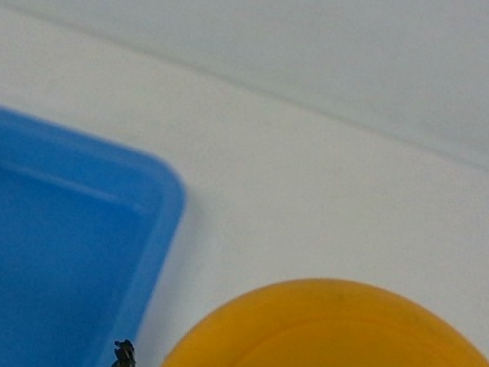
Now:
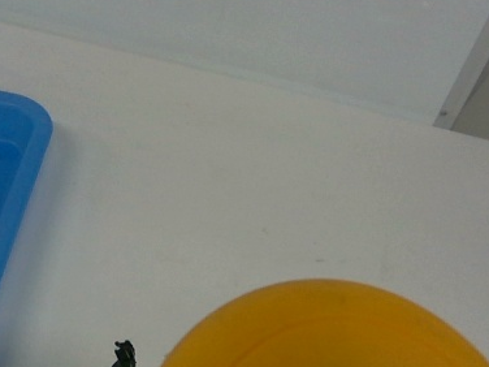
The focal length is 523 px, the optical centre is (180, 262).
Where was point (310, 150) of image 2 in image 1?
[478, 241]
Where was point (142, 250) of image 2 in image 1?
hidden
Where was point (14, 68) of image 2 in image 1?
[146, 108]
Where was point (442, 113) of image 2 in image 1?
out of view
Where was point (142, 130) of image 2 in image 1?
[281, 199]
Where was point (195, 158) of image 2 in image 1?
[340, 240]
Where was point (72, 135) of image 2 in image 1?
[202, 200]
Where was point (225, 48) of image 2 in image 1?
[385, 100]
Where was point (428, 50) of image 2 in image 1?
out of view
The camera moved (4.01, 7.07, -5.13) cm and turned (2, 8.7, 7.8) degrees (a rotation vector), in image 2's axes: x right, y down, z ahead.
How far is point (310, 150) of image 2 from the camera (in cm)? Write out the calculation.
In image 1: (478, 241)
Lens distortion: small
With the camera's turn undone = (478, 241) rotated by (-2, -8.7, -7.8) degrees = (376, 228)
Shift in y = 228 - 150 = 78 px
Pixels from centre = 228 - 262 = -34 px
Depth = (focal length * move down - pixels from centre * move ahead) / shift = (523 * 7.07 - (-34) * (-5.13)) / 78 = (3697.61 - 174.42) / 78 = 3523.19 / 78 = 45.2 cm
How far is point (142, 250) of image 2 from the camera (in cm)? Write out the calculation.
In image 1: hidden, so can't triangulate
Depth ~ 35.7 cm
